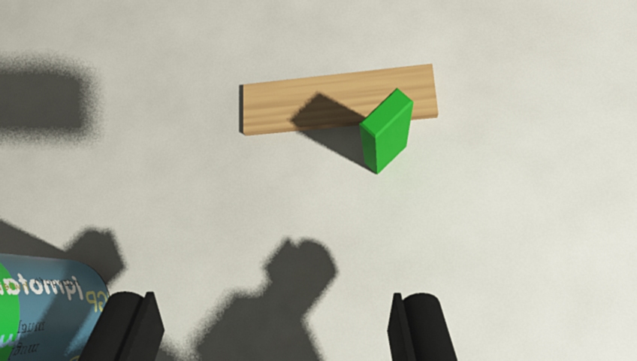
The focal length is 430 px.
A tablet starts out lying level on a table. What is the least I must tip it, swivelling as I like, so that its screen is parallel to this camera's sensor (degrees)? 16 degrees.
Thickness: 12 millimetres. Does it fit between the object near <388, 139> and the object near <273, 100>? No.
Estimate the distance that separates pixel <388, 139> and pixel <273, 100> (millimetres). 72 millimetres.
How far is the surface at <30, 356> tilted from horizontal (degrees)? 90 degrees.
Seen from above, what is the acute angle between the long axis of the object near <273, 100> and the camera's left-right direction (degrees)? 3 degrees.
